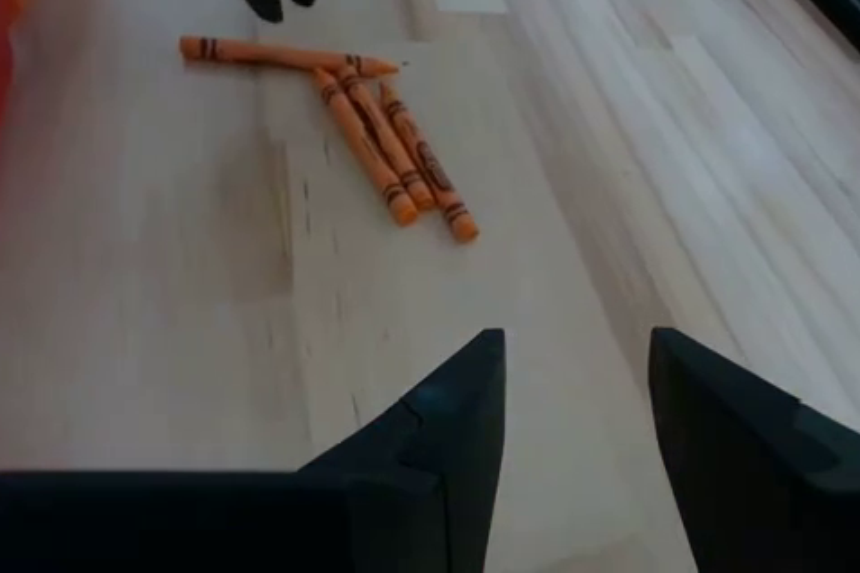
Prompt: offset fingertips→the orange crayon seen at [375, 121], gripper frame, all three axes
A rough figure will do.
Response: left: 7 centimeters, up: 2 centimeters, forward: 16 centimeters

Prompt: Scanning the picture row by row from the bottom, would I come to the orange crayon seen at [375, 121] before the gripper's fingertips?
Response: no

